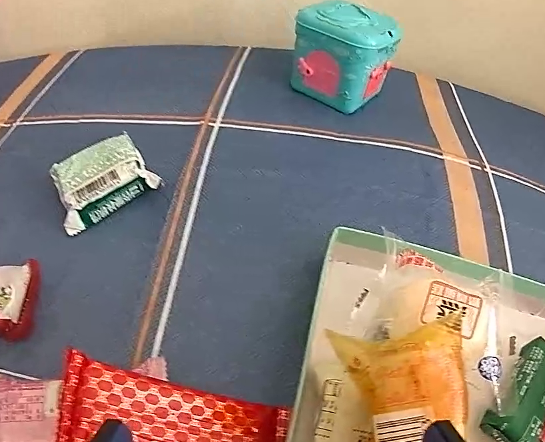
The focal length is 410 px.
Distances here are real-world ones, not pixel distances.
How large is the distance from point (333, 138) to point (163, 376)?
0.769ft

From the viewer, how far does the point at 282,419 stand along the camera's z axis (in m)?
0.19

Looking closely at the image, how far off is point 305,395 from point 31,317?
0.17 m

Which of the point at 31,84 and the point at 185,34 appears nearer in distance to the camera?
the point at 31,84

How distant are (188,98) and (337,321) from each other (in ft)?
0.80

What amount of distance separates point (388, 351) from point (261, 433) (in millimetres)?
81

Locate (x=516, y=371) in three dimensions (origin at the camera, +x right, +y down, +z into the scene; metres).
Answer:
(0.145, 0.081, 0.199)

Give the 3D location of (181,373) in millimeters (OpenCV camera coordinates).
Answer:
(-50, 81, 207)

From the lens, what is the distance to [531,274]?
10.68 inches

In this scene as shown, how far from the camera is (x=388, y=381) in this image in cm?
14.5

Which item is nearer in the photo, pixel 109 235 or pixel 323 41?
pixel 109 235

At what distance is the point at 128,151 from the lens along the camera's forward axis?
0.28 m

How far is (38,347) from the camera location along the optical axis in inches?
8.14

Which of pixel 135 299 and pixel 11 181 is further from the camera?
pixel 11 181

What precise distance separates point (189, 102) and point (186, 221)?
5.42 inches

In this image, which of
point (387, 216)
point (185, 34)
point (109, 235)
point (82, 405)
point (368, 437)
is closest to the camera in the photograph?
point (82, 405)

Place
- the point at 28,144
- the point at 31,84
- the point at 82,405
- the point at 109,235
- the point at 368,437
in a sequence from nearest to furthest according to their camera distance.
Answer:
the point at 82,405
the point at 368,437
the point at 109,235
the point at 28,144
the point at 31,84

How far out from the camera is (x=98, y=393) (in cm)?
15.5

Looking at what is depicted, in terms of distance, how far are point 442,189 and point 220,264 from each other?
0.19 metres

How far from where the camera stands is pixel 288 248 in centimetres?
26.3

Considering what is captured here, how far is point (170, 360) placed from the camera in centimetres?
21.1

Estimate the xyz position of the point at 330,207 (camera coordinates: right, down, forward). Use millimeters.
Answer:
(41, -10, 287)

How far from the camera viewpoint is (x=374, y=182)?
0.31 m
